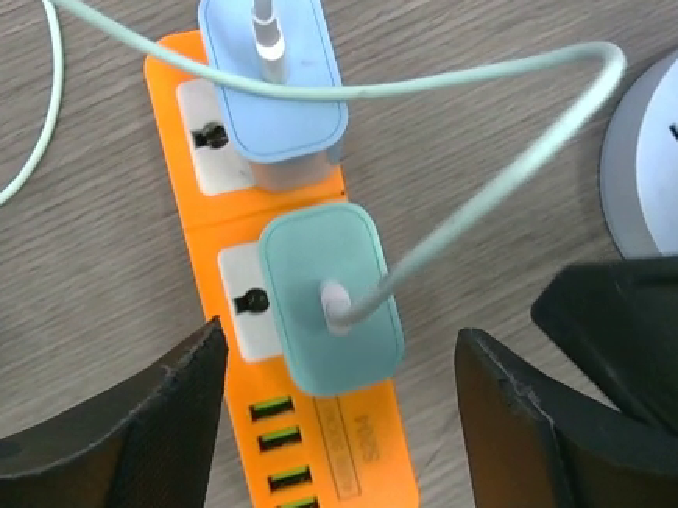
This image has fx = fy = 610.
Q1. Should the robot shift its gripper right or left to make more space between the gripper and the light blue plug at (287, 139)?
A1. right

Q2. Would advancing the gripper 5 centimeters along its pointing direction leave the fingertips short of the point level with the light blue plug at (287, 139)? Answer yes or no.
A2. no

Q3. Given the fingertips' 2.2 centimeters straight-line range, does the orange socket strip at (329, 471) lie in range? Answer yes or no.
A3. no

